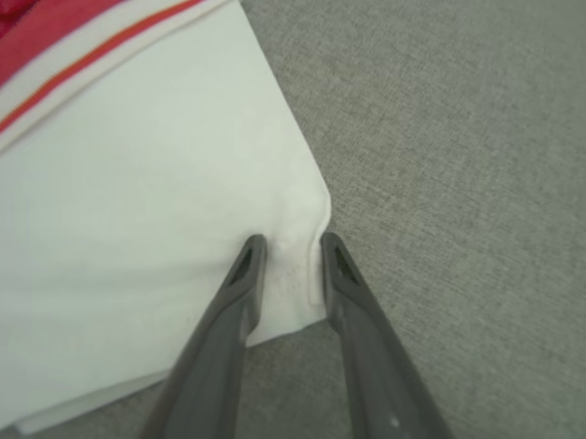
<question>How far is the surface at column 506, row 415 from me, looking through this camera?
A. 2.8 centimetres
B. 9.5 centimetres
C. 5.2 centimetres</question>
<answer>B.</answer>
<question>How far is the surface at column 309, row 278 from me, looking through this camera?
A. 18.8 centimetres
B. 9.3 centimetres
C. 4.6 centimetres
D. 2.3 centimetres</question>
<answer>B.</answer>
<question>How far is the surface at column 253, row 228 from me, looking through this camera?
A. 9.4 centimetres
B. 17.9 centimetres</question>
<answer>A.</answer>
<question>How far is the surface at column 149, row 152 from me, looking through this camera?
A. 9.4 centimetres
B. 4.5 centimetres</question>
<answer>A.</answer>
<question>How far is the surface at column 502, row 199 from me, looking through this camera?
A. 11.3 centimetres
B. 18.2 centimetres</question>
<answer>A.</answer>
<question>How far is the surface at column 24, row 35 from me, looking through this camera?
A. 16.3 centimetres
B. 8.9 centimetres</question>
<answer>B.</answer>
